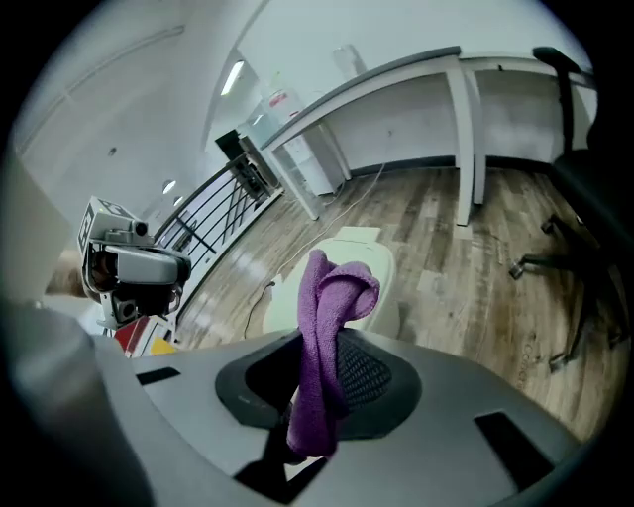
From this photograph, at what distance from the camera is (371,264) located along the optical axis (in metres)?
0.246

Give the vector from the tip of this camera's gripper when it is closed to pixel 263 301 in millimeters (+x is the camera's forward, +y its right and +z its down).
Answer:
(875, -388, 274)

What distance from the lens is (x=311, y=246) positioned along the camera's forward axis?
111.5 cm

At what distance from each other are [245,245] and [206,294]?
0.836 metres

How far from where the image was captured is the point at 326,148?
1.342 m

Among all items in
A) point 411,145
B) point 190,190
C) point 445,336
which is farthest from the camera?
point 190,190

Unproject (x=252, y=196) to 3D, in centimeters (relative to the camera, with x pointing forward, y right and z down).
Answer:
(326.7, -161.0, -137.8)

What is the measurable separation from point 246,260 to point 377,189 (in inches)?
59.65

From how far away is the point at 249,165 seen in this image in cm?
232.3

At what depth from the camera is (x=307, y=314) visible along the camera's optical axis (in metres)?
0.099

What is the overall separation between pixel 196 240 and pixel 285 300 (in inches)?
106.43

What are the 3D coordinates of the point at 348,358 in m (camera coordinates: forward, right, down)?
(0.081, 0.017, 0.064)

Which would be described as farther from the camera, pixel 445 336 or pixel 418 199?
pixel 418 199

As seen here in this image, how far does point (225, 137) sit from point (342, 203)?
15.551 feet

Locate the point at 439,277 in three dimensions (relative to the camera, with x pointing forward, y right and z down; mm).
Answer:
(514, 484, 94)

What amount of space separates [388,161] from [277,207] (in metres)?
1.693

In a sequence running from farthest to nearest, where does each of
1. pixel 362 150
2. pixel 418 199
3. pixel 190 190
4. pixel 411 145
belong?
1. pixel 190 190
2. pixel 362 150
3. pixel 411 145
4. pixel 418 199

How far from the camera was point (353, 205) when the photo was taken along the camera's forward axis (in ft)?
3.902

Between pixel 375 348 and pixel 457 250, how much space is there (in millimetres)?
746

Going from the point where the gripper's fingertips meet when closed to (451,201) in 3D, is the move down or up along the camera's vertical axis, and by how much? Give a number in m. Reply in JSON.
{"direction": "up", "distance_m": 0.371}

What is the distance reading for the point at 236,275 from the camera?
4.847 ft

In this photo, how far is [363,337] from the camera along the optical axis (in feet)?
0.278

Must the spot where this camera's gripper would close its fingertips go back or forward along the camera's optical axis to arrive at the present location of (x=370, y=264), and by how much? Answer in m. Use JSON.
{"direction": "forward", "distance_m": 0.140}

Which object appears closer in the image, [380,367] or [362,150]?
[380,367]

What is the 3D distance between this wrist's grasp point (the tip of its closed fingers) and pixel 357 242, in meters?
0.223

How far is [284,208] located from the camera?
206.6cm

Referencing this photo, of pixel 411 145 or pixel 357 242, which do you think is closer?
pixel 357 242
